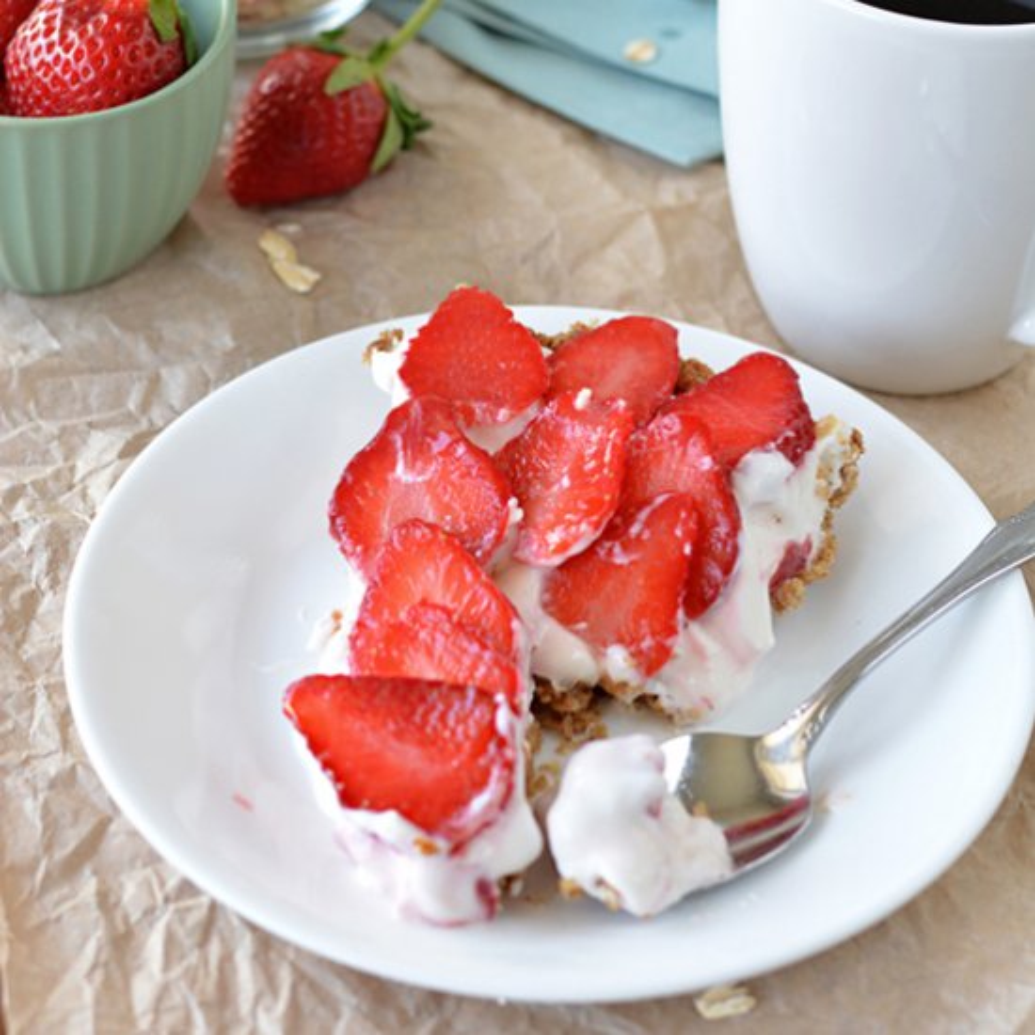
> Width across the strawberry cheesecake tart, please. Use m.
0.09 m
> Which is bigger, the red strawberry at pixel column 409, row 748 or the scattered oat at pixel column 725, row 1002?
the red strawberry
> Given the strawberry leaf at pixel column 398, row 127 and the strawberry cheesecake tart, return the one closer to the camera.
the strawberry cheesecake tart
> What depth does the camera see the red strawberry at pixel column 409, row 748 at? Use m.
0.46 m
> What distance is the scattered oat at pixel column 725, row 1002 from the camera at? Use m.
0.48 m
